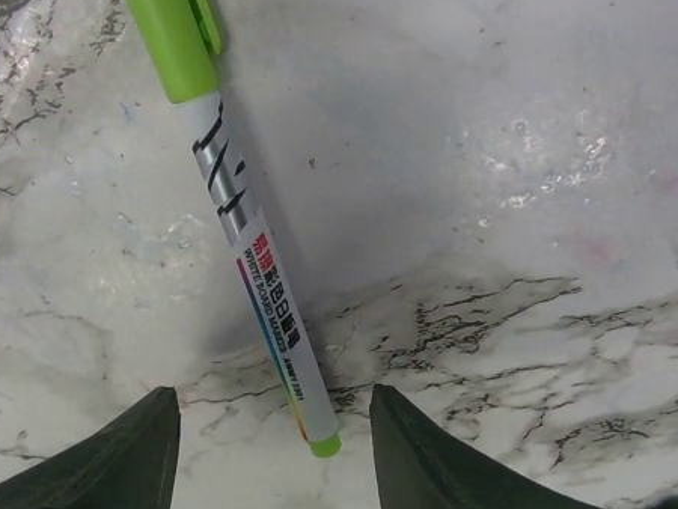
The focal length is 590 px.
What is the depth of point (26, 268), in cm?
15.6
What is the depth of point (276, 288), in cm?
14.2
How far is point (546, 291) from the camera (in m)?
0.14
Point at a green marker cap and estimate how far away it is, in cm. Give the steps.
Location: (167, 3)
Endpoints: (141, 33), (208, 4)
Apparent size = sqrt((208 - 141)**2 + (33 - 4)**2) = 73 px
Physical size ~ 1.4 cm
Depth = focal length * physical size / apparent size = 590 * 1.4 / 73 = 11.3 cm
